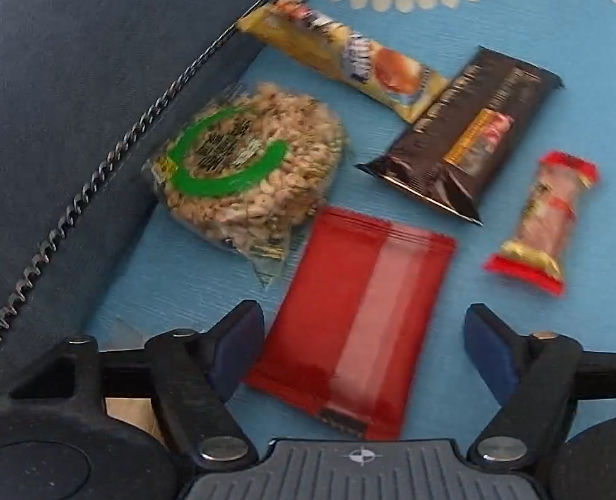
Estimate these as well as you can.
Point to a round rice cake, then give the depth in inches.

(247, 162), 7.5 inches

Where in the image do you see a red packet, and how far from the camera (in inches)?

(362, 315), 6.4 inches

What is the Euclidean distance between the spot at pixel (16, 27) and the yellow bar seen at (348, 61)? [inches] Digits only.

6.0

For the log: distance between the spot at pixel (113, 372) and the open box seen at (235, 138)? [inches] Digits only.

not found

Can the camera see the dark packet right now?

yes

